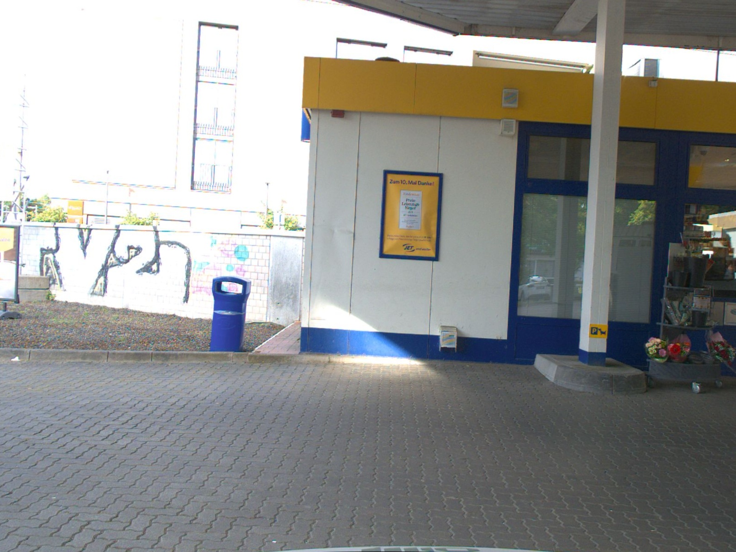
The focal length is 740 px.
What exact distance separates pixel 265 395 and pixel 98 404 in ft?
5.08

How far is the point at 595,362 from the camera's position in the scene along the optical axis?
27.3 ft

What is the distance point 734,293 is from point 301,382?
684 centimetres

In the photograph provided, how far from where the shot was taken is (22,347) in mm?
9811

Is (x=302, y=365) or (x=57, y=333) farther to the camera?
(x=57, y=333)

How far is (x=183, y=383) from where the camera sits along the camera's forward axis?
7.97 m

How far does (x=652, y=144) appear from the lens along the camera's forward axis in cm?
924

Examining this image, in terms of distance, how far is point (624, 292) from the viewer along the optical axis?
30.5 ft

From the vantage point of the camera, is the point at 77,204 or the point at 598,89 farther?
the point at 77,204

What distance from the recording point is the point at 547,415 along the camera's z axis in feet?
22.4

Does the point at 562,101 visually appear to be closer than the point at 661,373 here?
No

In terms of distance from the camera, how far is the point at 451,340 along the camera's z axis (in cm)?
911

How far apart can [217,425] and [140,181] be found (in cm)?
3472

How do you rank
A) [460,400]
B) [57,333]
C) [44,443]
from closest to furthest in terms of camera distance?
[44,443], [460,400], [57,333]

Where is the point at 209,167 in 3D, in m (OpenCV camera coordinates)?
(-8.43, -5.51, 39.72)

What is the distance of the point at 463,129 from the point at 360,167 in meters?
1.36

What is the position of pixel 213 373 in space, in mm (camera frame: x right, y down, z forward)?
(-1781, 1066, 8593)

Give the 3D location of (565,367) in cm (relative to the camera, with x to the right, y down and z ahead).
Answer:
(216, 95, 809)

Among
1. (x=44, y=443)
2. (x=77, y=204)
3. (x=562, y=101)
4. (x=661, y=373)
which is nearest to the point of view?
(x=44, y=443)

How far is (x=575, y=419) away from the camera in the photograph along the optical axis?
6679 mm

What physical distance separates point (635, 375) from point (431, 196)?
10.3ft

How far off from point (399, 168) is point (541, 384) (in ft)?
10.1

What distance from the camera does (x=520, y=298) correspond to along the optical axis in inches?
365
